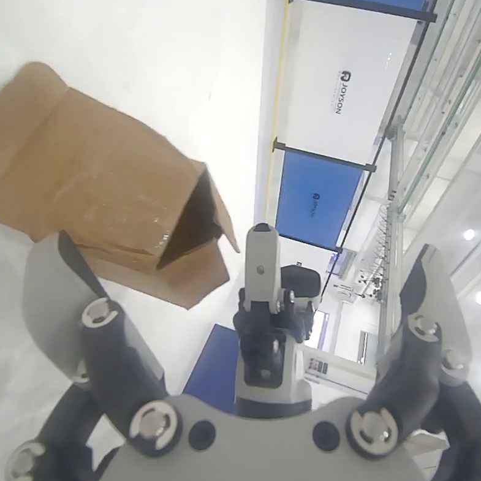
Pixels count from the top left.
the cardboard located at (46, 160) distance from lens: 137 mm
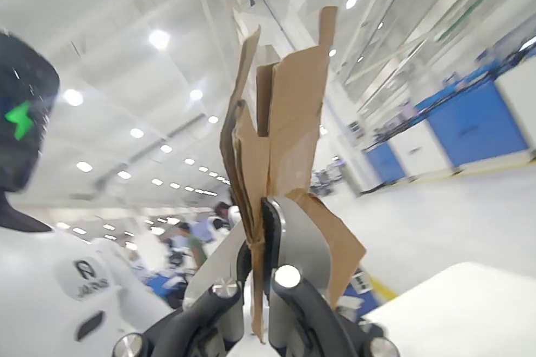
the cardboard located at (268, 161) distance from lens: 116 mm
